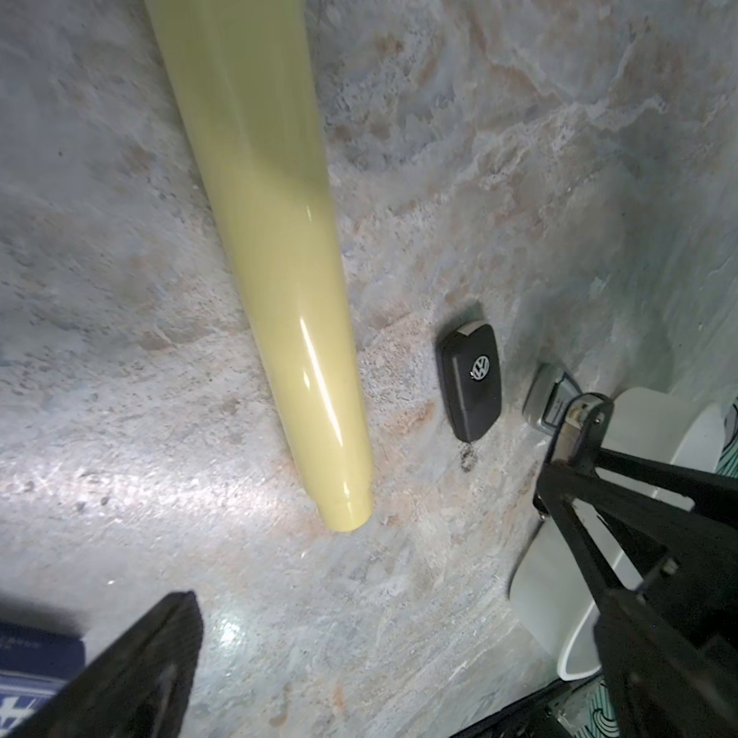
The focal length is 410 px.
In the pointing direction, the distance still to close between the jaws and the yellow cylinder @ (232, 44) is 5.3 cm.
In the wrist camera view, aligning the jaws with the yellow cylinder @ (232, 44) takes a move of 3.7 cm to the left and 10.8 cm up.
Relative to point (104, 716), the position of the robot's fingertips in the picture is higher.
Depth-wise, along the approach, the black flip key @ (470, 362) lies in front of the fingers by 12.3 cm.
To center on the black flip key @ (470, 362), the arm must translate right.
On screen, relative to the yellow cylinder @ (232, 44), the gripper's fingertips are lower.
